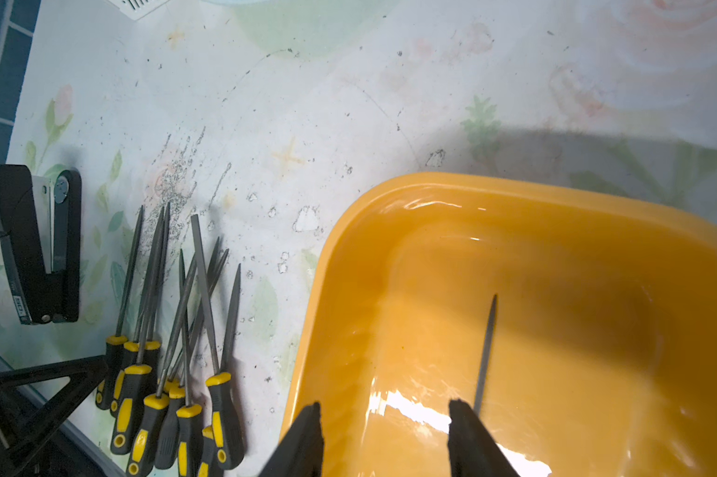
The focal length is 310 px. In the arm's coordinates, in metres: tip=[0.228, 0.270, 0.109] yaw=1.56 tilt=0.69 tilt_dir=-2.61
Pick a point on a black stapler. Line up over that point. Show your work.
Black stapler: at (44, 288)
Where the gripper would land: (442, 350)
Gap right in the picture ~ -0.386 m
Gap up in the picture ~ 0.025 m
Picture right, in the arm's axes = (cos(yaw), sin(yaw)) = (cos(1.56), sin(1.56)) = (0.011, 1.000)
Picture up, in the arm's axes = (-sin(yaw), cos(yaw)) = (-1.000, 0.011)
Move = gap right * picture right + gap up * picture up = -0.386 * (0.011, 1.000) + 0.025 * (-1.000, 0.011) = (-0.029, -0.386) m
Goal = tip + move = (0.228, 0.270) + (-0.029, -0.386) = (0.199, -0.116) m
Distance to move = sqrt((-0.029)**2 + (-0.386)**2) = 0.387 m
Lined up already (within 0.02 m)? 0.387 >= 0.02, so no
